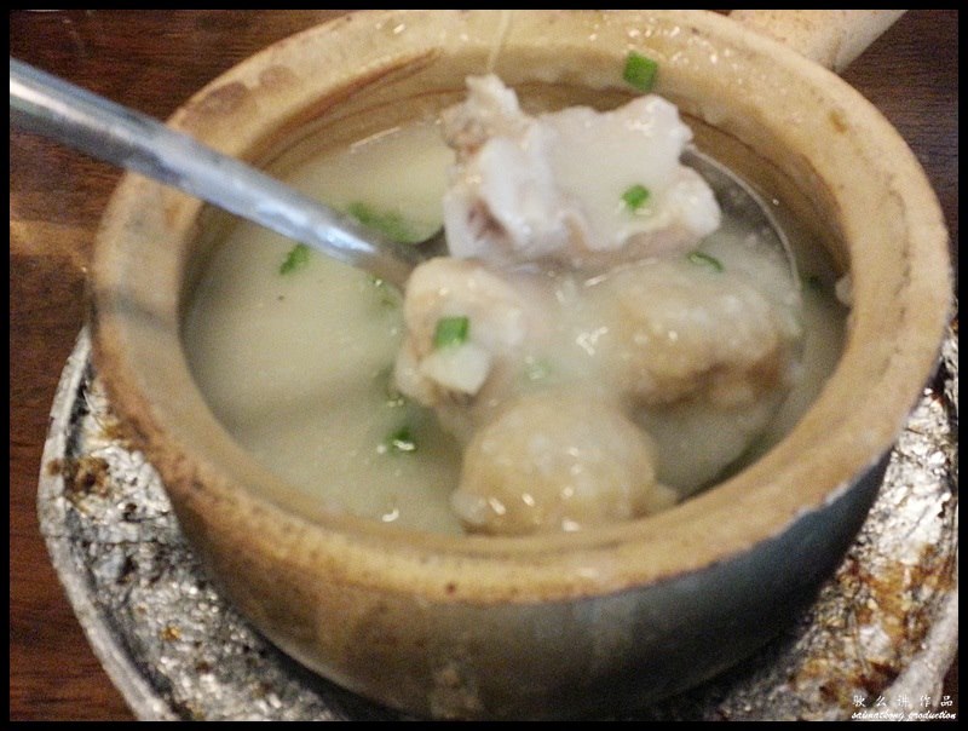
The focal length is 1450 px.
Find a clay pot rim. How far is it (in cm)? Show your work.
Location: (614, 544)
Opposite edges: (142, 441), (940, 326)
Span in the image = sqrt((940 - 142)^2 + (441 - 326)^2) = 806 px
Real span: about 13.5 cm
Depth = focal length * real span / span in the image = 1450 * 13.5 / 806 = 24.3 cm
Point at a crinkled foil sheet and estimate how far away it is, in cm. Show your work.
Location: (248, 677)
Opposite edges: (59, 575), (952, 604)
Span in the image = sqrt((952 - 59)^2 + (604 - 575)^2) = 893 px
Real span: about 18.4 cm
Depth = focal length * real span / span in the image = 1450 * 18.4 / 893 = 29.9 cm
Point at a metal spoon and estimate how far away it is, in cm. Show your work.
Location: (264, 191)
Opposite edges: (10, 119), (790, 264)
Span in the image = sqrt((790 - 10)^2 + (264 - 119)^2) = 793 px
Real span: about 14.8 cm
Depth = focal length * real span / span in the image = 1450 * 14.8 / 793 = 27.1 cm
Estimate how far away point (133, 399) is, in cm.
25.7
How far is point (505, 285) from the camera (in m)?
0.283
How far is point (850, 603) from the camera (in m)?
0.298
